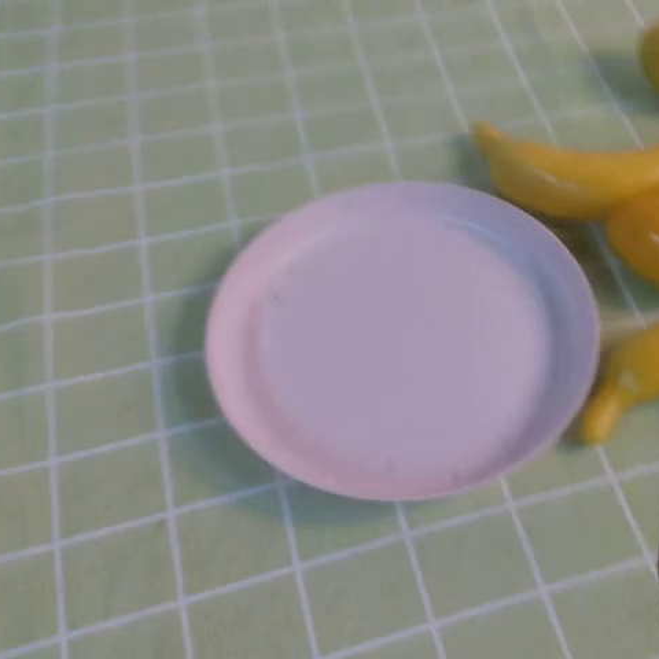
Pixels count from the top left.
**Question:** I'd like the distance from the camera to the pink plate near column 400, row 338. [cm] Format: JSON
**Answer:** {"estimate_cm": 41.7}

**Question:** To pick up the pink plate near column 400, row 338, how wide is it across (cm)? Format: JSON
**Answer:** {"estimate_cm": 18.9}

